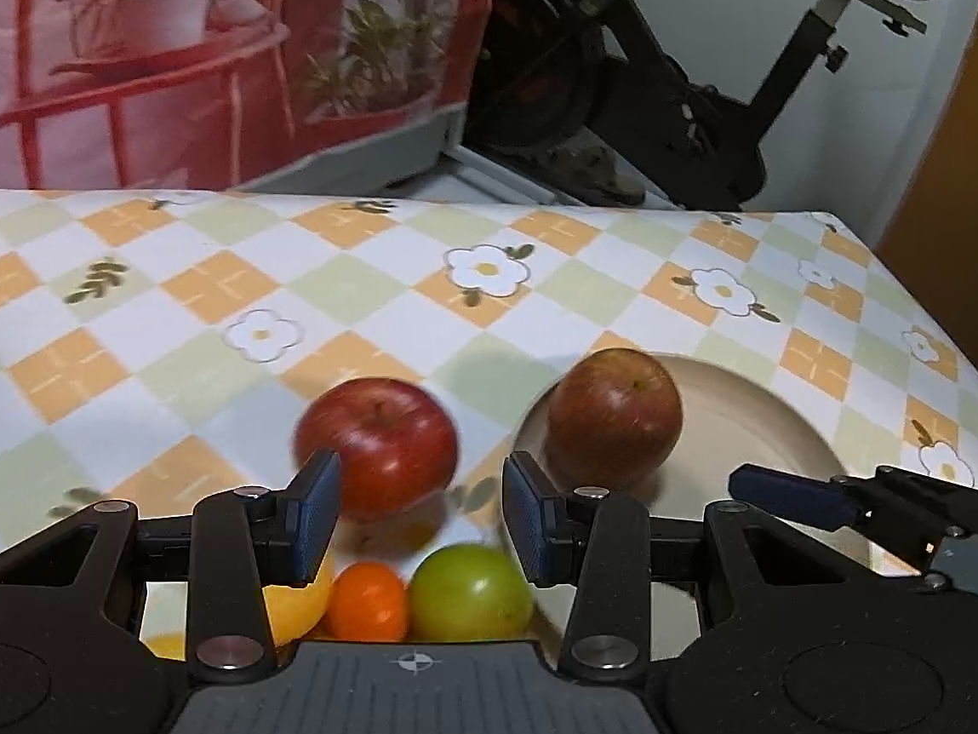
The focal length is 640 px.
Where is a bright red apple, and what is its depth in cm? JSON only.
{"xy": [377, 448], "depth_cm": 23.7}
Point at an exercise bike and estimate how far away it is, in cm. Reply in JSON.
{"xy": [669, 80], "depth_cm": 103.8}
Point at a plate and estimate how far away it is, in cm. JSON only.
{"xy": [763, 421], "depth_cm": 31.7}
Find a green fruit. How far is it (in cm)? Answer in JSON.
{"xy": [471, 593], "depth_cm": 20.7}
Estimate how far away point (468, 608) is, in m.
0.205
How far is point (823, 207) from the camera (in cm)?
125.3
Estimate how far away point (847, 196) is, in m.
1.199
